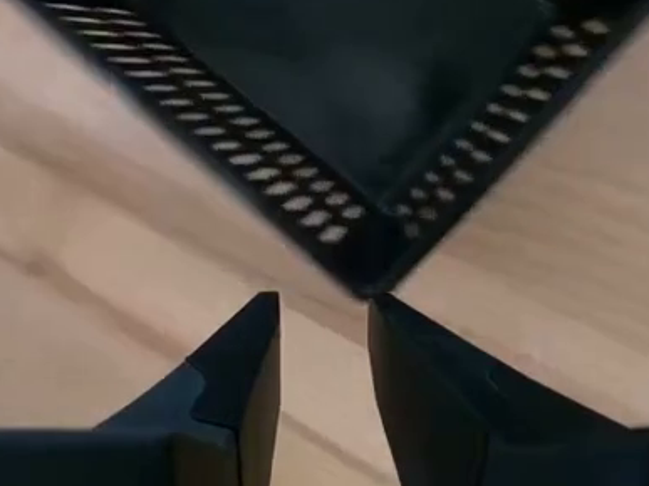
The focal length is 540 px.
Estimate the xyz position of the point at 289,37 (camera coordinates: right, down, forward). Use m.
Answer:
(-0.014, -0.078, 0.203)

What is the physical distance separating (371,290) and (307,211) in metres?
0.04

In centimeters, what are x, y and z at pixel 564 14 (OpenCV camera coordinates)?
(7.7, -7.4, 18.0)

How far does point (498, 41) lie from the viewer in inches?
7.46

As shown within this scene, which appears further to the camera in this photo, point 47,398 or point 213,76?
point 47,398

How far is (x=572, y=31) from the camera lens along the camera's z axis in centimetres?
16.4

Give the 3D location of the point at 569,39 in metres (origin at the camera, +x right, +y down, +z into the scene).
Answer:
(0.071, -0.059, 0.162)

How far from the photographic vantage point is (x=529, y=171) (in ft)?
0.64

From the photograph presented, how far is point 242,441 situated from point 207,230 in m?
0.17

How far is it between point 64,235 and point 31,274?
0.03 meters

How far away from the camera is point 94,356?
242 mm

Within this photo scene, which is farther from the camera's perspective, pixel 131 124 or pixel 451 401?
pixel 131 124

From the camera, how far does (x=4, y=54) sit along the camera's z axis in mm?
229

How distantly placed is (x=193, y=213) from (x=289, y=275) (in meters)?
0.05

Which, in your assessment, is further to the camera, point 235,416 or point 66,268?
point 66,268

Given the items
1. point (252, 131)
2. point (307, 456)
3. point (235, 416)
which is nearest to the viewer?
point (235, 416)

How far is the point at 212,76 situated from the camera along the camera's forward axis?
209mm

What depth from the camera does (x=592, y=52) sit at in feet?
0.46

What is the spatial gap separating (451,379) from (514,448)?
0.63 inches

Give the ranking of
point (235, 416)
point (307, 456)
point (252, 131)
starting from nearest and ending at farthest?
point (235, 416)
point (252, 131)
point (307, 456)

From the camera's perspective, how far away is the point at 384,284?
0.15m

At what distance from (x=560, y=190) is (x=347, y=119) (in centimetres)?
7.8

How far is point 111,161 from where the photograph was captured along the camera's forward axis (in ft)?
0.74
